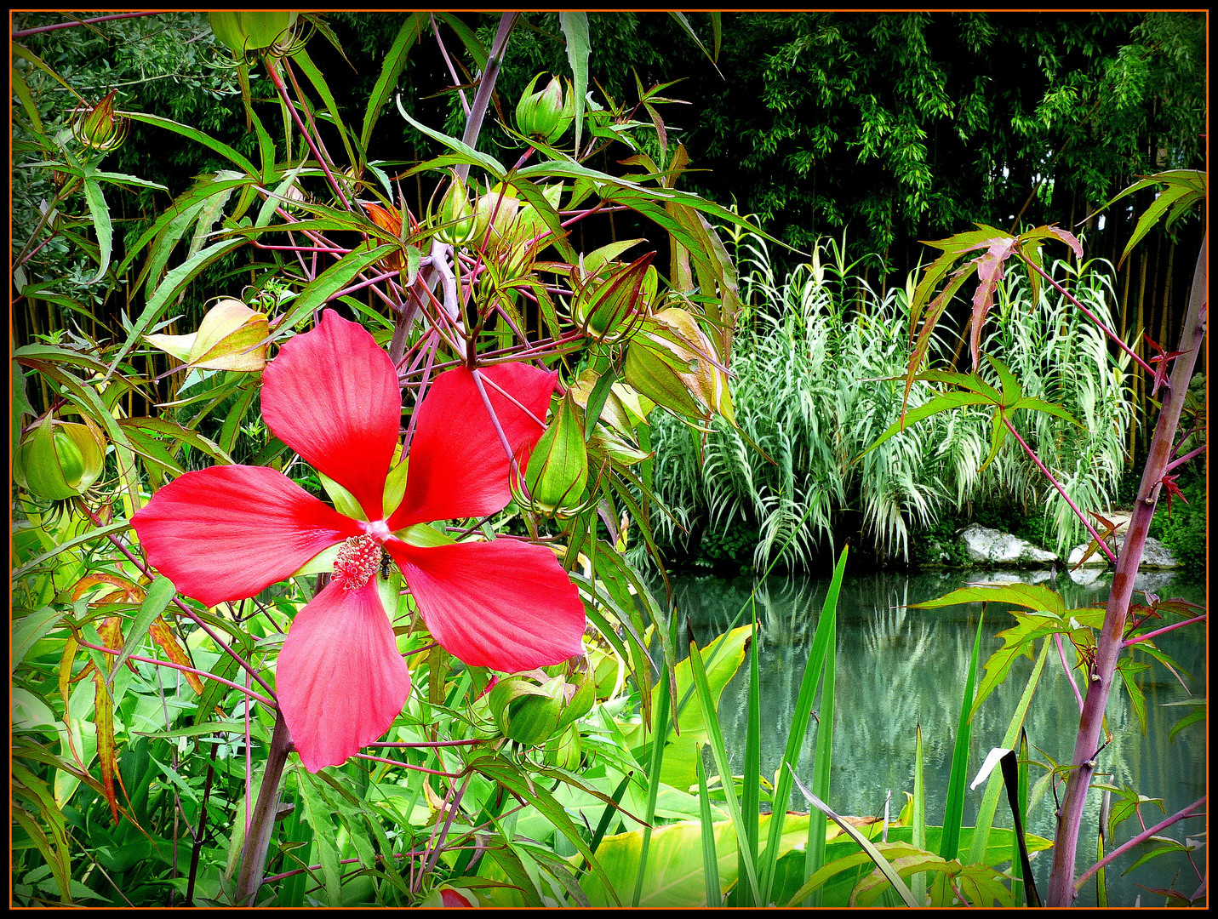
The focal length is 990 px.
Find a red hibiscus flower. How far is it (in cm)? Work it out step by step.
Pixel: (296, 526)
Edge pixels: (271, 365), (471, 664)
Size in the image = sqrt((471 - 271)**2 + (664 - 365)**2) = 360 px
Physical size ~ 13.1 cm
Depth = focal length * physical size / size in the image = 990 * 13.1 / 360 = 36.0 cm
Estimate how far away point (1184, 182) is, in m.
0.484
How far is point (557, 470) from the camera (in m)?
0.355
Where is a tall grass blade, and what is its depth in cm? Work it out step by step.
Pixel: (799, 724)
Edge pixels: (763, 902), (843, 549)
Size in the image = sqrt((843 - 763)**2 + (902 - 549)**2) = 362 px
Physical size ~ 21.0 cm
Depth = focal length * physical size / size in the image = 990 * 21.0 / 362 = 57.4 cm
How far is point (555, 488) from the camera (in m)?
0.355
